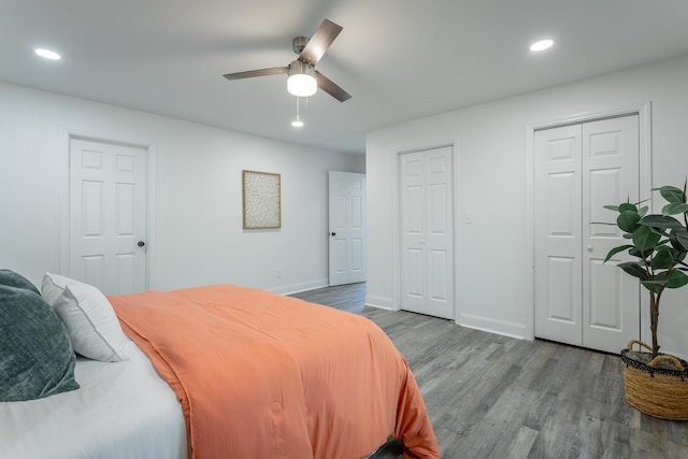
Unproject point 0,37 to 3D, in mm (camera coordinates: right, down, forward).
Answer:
(-2291, -1283, 2197)

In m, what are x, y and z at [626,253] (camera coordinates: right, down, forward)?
(2.36, 0.20, 2.76)

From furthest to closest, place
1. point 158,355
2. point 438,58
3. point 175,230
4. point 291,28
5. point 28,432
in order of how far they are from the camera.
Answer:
point 175,230, point 438,58, point 291,28, point 158,355, point 28,432

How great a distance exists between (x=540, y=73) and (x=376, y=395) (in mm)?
2855

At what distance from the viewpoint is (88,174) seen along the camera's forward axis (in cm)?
342

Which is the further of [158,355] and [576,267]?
[576,267]

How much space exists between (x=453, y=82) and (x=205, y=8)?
206 centimetres

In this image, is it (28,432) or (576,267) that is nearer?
(28,432)

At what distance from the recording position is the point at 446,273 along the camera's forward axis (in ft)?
12.6

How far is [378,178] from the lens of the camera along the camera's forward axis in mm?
4402

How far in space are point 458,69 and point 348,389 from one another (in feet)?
8.37

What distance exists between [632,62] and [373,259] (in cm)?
317

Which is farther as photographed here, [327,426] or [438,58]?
[438,58]

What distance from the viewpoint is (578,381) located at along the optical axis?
93.5 inches

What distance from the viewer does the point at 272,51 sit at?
7.89 ft

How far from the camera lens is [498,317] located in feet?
11.2

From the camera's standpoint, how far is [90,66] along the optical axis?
8.57 feet

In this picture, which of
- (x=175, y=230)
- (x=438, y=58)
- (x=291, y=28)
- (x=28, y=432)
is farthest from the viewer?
(x=175, y=230)

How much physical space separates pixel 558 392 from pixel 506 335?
1.12m

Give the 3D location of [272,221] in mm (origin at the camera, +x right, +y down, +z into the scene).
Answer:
(-1071, -113, 4934)

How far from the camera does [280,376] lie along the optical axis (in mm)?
1175

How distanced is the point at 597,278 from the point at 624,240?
39cm

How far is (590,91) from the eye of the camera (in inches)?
113
